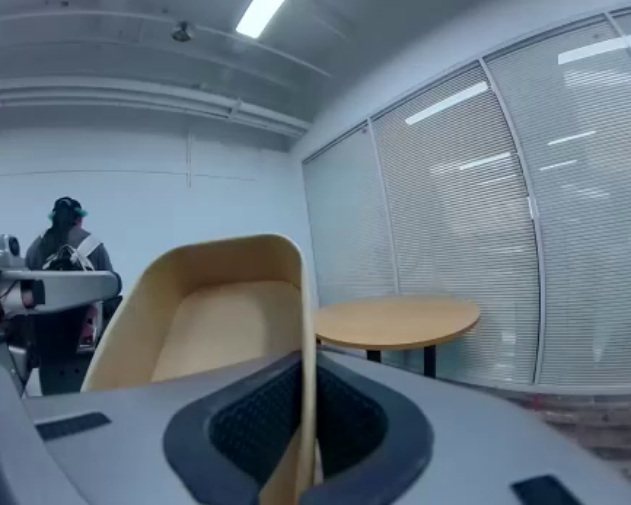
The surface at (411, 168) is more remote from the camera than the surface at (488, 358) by 1.3 feet.
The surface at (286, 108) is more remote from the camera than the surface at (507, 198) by 5.0 feet.
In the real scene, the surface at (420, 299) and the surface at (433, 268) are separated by 1.0 feet, point to point.
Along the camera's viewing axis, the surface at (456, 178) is 4.6 feet out.
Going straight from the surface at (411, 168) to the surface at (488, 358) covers 5.2 feet.
